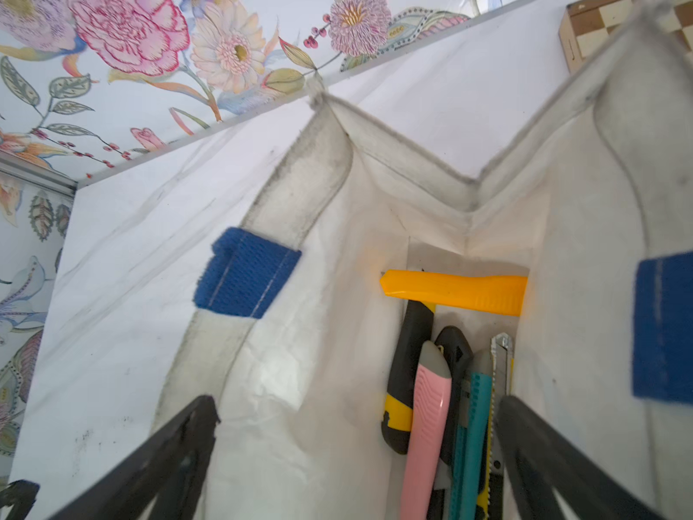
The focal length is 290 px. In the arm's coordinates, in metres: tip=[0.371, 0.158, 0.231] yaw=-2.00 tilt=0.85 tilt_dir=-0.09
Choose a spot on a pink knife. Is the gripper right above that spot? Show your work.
Pink knife: pixel (432, 388)
Going straight down, the gripper lands at: (428, 377)
Error right in the image: about 0.002 m
Error up in the image: about -0.009 m
Image right, in the arm's axes = (cos(yaw), sin(yaw)) = (cos(-2.00), sin(-2.00)) = (-0.416, -0.909)
Image up, in the arm's axes = (-sin(yaw), cos(yaw)) = (0.909, -0.416)
Move = error right * image right + error up * image up = 0.002 * (-0.416, -0.909) + (-0.009) * (0.909, -0.416) = (-0.009, 0.002) m
Goal = tip + move = (0.371, 0.158) + (-0.009, 0.002) = (0.362, 0.160) m
Length of the move = sqrt((-0.009)^2 + 0.002^2) = 0.009 m
Lined up (within 0.02 m)? 0.009 < 0.02, so yes
